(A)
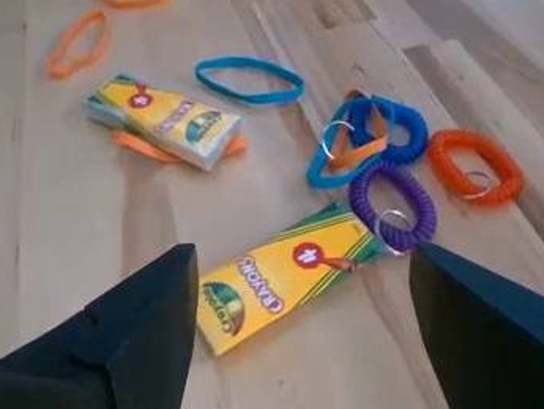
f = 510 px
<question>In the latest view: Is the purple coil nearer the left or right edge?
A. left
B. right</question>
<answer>B.</answer>
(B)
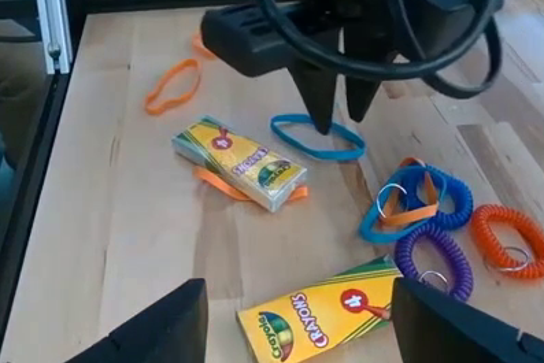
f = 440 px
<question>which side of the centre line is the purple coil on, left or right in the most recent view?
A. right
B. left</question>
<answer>A.</answer>
